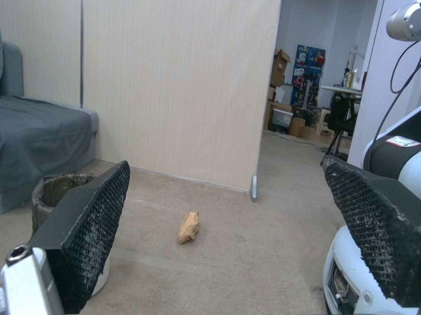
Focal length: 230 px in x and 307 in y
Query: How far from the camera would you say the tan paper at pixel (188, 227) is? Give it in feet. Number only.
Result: 3.6
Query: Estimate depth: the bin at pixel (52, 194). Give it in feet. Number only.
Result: 2.5
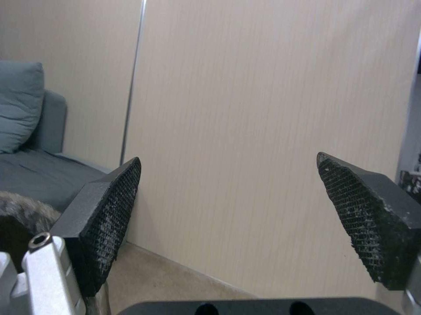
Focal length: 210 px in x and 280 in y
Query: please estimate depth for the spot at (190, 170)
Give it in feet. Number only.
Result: 3.6
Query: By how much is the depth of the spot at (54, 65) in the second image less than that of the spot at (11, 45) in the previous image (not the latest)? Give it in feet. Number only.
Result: 0.8
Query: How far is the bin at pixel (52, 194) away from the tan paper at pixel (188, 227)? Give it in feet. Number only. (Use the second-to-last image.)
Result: 1.8
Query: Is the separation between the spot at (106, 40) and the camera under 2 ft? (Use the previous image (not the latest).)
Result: no
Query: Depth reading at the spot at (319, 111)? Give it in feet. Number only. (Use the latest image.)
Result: 3.1
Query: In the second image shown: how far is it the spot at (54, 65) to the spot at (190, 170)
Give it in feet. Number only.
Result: 3.3
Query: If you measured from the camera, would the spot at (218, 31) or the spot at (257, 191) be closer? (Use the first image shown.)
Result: spot at (218, 31)
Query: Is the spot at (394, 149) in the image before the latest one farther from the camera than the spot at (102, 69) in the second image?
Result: no
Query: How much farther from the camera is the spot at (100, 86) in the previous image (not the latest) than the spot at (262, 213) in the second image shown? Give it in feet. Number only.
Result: 2.1
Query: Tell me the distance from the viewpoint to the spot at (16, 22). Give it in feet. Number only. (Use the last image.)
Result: 4.4
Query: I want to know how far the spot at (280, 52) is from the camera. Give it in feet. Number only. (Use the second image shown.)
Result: 3.2
